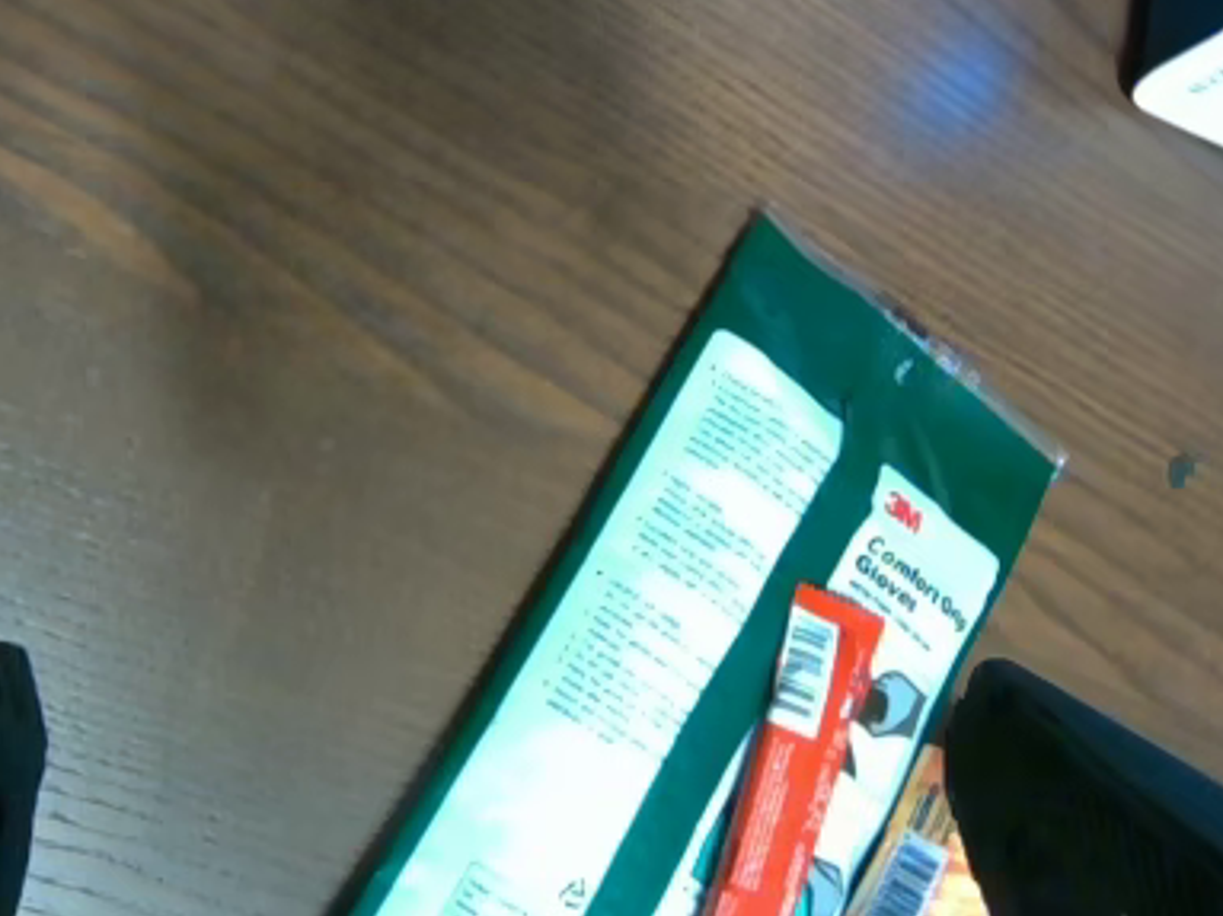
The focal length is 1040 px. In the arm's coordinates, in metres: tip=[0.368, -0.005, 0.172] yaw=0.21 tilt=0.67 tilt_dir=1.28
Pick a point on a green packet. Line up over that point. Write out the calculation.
Green packet: pixel (825, 461)
Going straight down, the gripper lands at: (240, 562)
Gap right in the picture: about 0.168 m
Gap up in the picture: about 0.027 m
Picture right, in the arm's axes = (cos(yaw), sin(yaw)) = (cos(0.21), sin(0.21)) = (0.978, 0.208)
Picture up, in the arm's axes = (-sin(yaw), cos(yaw)) = (-0.208, 0.978)
Move = gap right * picture right + gap up * picture up = 0.168 * (0.978, 0.208) + 0.027 * (-0.208, 0.978) = (0.159, 0.061) m
Goal = tip + move = (0.368, -0.005) + (0.159, 0.061) = (0.527, 0.056) m
Distance to move = sqrt(0.159^2 + 0.061^2) = 0.170 m
Lined up before moving (within 0.02 m)? 0.170 >= 0.02, so no
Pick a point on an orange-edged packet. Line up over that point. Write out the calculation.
Orange-edged packet: pixel (831, 630)
Going straight down, the gripper lands at: (240, 562)
Gap right in the picture: about 0.166 m
Gap up in the picture: about -0.022 m
Picture right, in the arm's axes = (cos(yaw), sin(yaw)) = (cos(0.21), sin(0.21)) = (0.978, 0.208)
Picture up, in the arm's axes = (-sin(yaw), cos(yaw)) = (-0.208, 0.978)
Move = gap right * picture right + gap up * picture up = 0.166 * (0.978, 0.208) + (-0.022) * (-0.208, 0.978) = (0.167, 0.013) m
Goal = tip + move = (0.368, -0.005) + (0.167, 0.013) = (0.535, 0.008) m
Distance to move = sqrt(0.167^2 + 0.013^2) = 0.168 m
Lined up before moving (within 0.02 m)? 0.168 >= 0.02, so no
